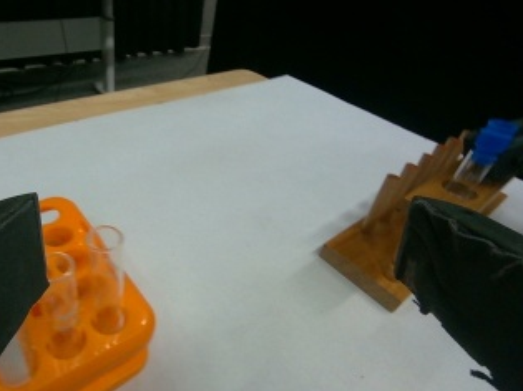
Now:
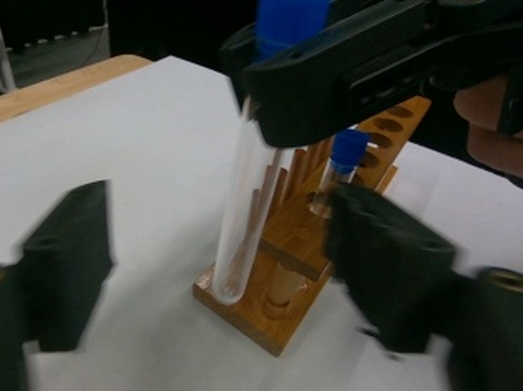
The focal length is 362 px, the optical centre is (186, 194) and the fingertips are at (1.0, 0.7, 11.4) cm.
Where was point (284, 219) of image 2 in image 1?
[425, 192]
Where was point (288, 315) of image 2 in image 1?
[404, 280]
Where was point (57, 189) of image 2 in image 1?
[206, 160]
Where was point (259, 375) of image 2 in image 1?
[373, 325]
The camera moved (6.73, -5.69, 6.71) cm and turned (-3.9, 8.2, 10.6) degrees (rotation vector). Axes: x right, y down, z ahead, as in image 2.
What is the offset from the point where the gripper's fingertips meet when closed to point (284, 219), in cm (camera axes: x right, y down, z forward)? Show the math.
Match in image 1: (425, 192)
Lens distortion: small
With the camera's turn undone = (425, 192) rotated by (3.9, -8.2, -10.6) degrees = (352, 132)
Shift in y = 132 - 219 = -87 px
Pixels from centre = 132 - 194 = -62 px
Depth = (focal length * move down - pixels from centre * move ahead) / shift = (362 * (-5.69) - (-62) * 6.71) / (-87) = (-2059.78 - (-416.02)) / (-87) = -1643.76 / (-87) = 18.9 cm
Right of the camera = (x - centre x) * depth / focal length = (284 - 186) * 18.9 / 362 = 5.1 cm
Down from the camera = (y - centre y) * depth / focal length = (219 - 194) * 18.9 / 362 = 1.3 cm
Offset = (right, down, depth) - fingertips = (5.1, 1.3, 18.9) - (1.0, 0.7, 11.4) = (4.1, 0.6, 7.5) cm
Would closing now pinch that exact spot? no
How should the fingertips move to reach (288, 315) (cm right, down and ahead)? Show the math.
Match in image 1: (404, 280)
Lens distortion: small
With the camera's turn undone = (404, 280) rotated by (3.9, -8.2, -10.6) degrees = (346, 216)
Shift in y = 216 - 315 = -99 px
Pixels from centre = 216 - 194 = 22 px
Depth = (focal length * move down - pixels from centre * move ahead) / shift = (362 * (-5.69) - 22 * 6.71) / (-99) = (-2059.78 - 147.62) / (-99) = -2207.4 / (-99) = 22.3 cm
Right of the camera = (x - centre x) * depth / focal length = (288 - 186) * 22.3 / 362 = 6.3 cm
Down from the camera = (y - centre y) * depth / focal length = (315 - 194) * 22.3 / 362 = 7.5 cm
Offset = (right, down, depth) - fingertips = (6.3, 7.5, 22.3) - (1.0, 0.7, 11.4) = (5.3, 6.8, 10.9) cm
Would closing now pinch that exact spot? no
